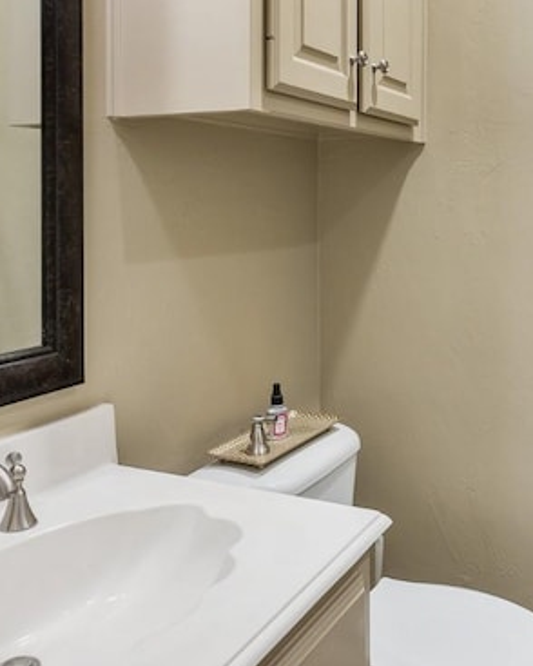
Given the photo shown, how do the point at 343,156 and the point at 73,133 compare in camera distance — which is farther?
the point at 343,156

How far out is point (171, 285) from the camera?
150 cm

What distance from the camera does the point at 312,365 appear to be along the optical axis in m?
2.04

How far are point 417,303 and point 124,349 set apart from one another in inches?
31.7

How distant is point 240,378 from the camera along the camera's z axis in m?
1.73

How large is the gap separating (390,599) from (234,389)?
0.55m

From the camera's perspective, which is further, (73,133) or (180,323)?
(180,323)

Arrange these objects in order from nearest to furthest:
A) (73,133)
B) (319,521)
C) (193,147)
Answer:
1. (319,521)
2. (73,133)
3. (193,147)

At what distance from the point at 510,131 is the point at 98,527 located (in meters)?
1.25

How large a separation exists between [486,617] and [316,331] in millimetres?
830

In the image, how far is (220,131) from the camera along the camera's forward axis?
159 centimetres

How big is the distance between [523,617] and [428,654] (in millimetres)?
230

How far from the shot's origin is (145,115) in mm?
1294

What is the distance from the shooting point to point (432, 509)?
195 cm

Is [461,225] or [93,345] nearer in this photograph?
[93,345]

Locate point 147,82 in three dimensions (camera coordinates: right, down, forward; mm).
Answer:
(-198, -427, 1273)

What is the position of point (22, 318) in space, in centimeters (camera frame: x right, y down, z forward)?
(-37, -3, 122)

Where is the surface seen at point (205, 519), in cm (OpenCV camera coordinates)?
(-8, 26, 111)

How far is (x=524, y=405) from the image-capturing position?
1776 mm

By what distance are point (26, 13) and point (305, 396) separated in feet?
3.84

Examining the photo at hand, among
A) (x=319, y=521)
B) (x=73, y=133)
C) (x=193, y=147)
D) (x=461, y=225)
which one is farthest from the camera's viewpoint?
(x=461, y=225)

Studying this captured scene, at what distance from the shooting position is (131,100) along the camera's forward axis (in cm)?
130

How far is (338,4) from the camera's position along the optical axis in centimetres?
136
